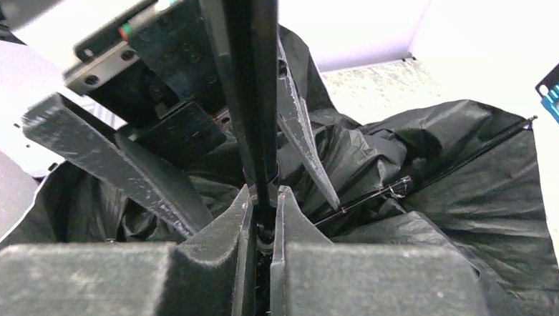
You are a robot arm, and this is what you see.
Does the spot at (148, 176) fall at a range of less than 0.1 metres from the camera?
Nope.
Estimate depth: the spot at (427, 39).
0.762 metres.
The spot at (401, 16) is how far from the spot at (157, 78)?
0.749 metres.
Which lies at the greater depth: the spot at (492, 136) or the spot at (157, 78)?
The spot at (492, 136).
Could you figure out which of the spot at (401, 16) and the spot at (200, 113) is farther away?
The spot at (401, 16).
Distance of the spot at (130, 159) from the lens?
0.146 metres.
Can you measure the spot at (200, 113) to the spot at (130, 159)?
0.047 metres.
